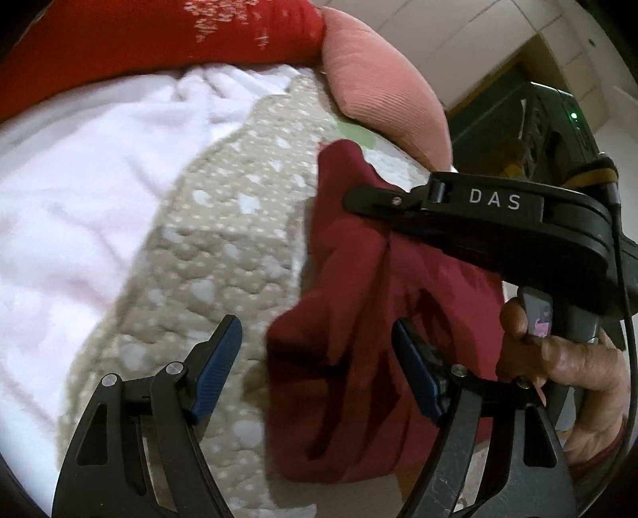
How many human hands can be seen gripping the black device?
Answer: One
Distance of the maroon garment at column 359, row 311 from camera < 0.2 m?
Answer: yes
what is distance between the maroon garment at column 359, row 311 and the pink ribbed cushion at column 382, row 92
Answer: approx. 0.353 m
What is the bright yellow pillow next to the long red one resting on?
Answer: That pillow is pink, not yellow; it rests on the bedding.
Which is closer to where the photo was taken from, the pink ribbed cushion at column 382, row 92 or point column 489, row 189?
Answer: point column 489, row 189
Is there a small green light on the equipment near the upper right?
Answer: Yes
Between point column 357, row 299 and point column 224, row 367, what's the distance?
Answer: approx. 0.070 m
